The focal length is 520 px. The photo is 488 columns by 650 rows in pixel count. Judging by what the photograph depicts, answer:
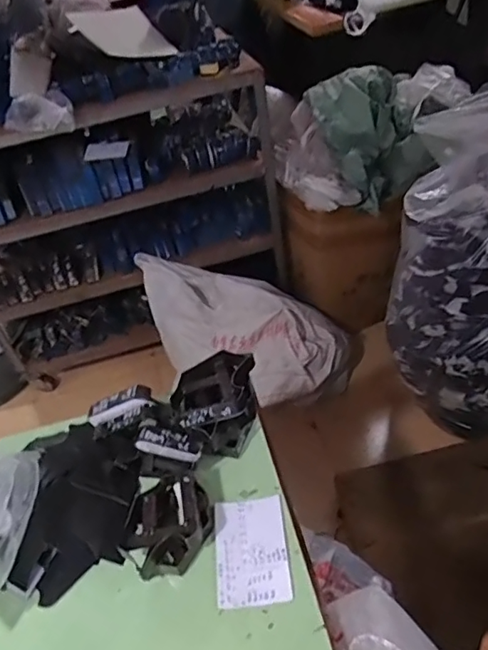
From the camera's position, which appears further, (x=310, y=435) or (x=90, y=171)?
(x=310, y=435)

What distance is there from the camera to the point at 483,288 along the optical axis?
1.236 metres

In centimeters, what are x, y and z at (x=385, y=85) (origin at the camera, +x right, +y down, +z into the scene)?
(42.7, -72.7, 159.5)

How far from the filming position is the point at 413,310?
140.7 centimetres

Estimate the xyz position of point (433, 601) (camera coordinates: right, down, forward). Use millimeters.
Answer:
(485, 710, 1333)

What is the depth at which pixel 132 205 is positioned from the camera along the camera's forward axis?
1.653 metres

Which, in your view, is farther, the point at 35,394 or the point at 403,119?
the point at 35,394

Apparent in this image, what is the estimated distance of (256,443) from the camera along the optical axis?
34.86 inches

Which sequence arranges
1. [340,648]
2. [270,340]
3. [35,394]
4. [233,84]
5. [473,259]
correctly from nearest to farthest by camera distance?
[340,648] → [473,259] → [233,84] → [270,340] → [35,394]

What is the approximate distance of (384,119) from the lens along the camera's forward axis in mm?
1599

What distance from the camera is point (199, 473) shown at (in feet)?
2.824

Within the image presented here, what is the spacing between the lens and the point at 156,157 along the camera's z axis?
1.670 meters

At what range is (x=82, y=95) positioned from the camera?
1455mm

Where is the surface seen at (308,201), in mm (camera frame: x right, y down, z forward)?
(199, -382, 1631)

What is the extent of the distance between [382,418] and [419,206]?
2.807ft

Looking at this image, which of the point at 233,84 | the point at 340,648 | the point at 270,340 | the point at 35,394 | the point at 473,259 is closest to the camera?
the point at 340,648

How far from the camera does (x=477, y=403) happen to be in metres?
1.466

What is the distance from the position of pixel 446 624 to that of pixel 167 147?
62.02 inches

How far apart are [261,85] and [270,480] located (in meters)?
1.126

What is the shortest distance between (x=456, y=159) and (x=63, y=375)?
1567mm

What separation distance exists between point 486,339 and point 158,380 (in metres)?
1.257

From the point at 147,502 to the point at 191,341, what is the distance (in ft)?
3.297
